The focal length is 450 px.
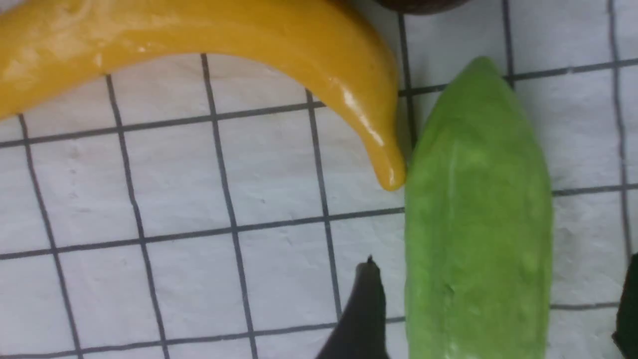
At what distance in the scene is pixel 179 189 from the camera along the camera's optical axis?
0.649 ft

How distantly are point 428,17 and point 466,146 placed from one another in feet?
0.217

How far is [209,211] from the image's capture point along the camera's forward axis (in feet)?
0.653

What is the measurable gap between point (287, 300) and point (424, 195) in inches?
3.31

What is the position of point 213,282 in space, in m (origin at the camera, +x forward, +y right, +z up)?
(0.204, -0.052, -0.043)

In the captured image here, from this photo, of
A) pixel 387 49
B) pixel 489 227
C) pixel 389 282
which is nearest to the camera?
pixel 489 227

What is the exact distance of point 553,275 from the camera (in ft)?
0.653

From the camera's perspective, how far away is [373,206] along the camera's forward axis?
19.6 cm

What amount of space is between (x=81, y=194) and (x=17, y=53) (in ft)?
0.210

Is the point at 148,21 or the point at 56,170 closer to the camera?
the point at 148,21

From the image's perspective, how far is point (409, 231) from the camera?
0.167 meters

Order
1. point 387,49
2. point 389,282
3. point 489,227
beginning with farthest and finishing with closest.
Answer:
point 389,282
point 387,49
point 489,227

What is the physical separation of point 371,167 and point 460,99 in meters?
0.049

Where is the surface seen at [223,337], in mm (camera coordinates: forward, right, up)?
(208, -48, -69)

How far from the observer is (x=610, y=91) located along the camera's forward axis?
18.7cm

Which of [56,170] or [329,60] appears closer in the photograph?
[329,60]

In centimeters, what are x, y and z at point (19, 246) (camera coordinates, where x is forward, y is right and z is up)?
(20.4, -13.9, -2.7)

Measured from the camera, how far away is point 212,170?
19.6 centimetres

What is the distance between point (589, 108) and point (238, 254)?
0.162m

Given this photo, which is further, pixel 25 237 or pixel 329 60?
pixel 25 237

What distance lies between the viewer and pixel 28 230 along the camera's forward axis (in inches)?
7.99

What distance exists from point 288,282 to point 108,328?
87mm

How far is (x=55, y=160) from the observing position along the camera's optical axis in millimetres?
197
